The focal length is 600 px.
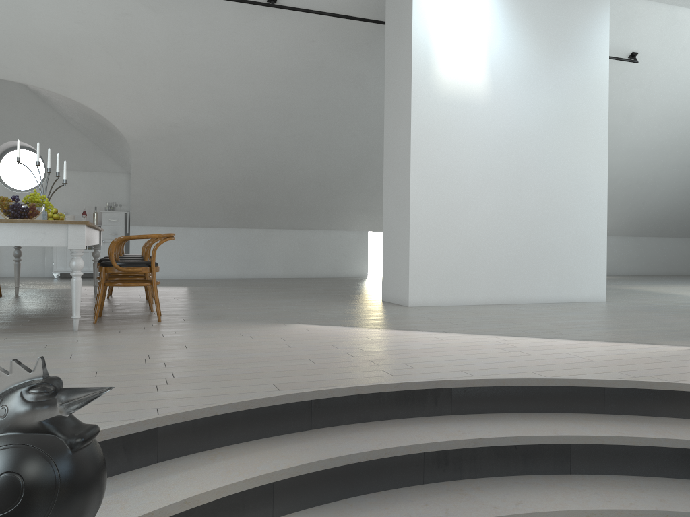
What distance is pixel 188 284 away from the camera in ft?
30.0

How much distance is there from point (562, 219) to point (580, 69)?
1.80 meters

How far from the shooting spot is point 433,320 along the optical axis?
5186 millimetres

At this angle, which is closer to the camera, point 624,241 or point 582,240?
point 582,240

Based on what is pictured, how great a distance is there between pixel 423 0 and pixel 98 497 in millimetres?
6078

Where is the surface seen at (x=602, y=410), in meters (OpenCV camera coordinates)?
(1.28, 0.85, 2.98)

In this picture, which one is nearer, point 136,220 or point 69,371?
point 69,371

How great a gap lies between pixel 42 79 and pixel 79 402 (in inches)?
289

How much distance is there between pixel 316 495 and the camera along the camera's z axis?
229cm

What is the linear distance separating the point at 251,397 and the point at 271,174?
24.6 ft

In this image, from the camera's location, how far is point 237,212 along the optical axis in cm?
1042

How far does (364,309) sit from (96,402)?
3724mm

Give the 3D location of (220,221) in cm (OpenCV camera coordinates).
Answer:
(-219, -33, 1054)

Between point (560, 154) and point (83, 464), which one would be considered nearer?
point (83, 464)

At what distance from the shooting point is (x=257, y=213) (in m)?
10.5

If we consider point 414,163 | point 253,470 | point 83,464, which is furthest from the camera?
point 414,163

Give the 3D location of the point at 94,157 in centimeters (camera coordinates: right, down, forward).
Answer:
(-435, -145, 1039)

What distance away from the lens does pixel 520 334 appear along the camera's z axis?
4.44 m

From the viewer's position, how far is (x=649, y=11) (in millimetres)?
8580

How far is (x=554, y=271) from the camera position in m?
6.97

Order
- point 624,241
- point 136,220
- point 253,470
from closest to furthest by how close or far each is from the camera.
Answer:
point 253,470 → point 136,220 → point 624,241

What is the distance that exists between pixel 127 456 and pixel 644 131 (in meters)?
11.0

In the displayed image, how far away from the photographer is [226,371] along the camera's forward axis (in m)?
3.06
